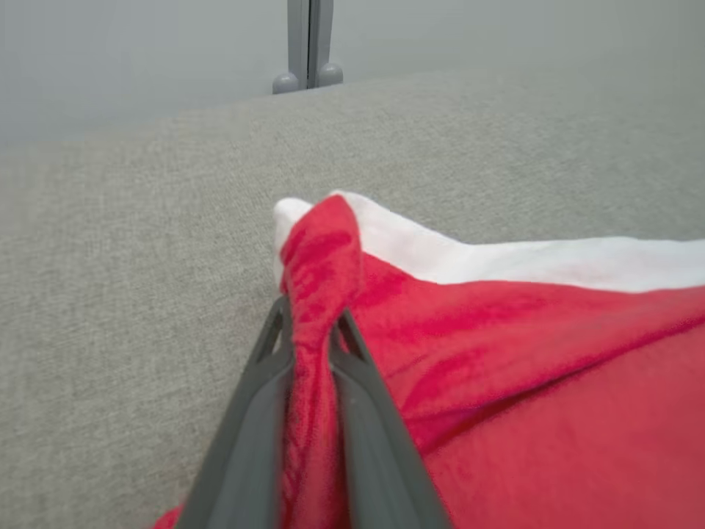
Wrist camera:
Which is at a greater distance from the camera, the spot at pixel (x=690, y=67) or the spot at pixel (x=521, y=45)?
The spot at pixel (x=521, y=45) is the farther one.
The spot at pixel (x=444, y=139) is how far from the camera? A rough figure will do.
It's roughly 207 mm from the lens.
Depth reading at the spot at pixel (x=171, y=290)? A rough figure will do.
128 mm, roughly.
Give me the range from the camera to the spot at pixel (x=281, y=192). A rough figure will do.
It's roughly 165 mm from the lens.
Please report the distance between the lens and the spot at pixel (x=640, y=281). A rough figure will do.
The spot at pixel (x=640, y=281) sits about 139 mm away.
